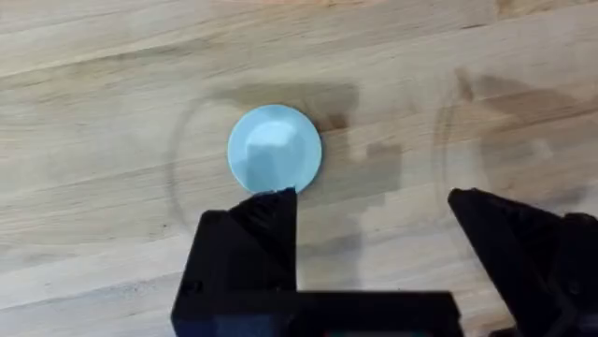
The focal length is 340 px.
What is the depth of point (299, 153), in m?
0.423
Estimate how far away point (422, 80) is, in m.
0.424
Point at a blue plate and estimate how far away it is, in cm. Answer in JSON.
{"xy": [275, 144], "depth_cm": 42.1}
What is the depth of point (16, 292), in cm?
43.0
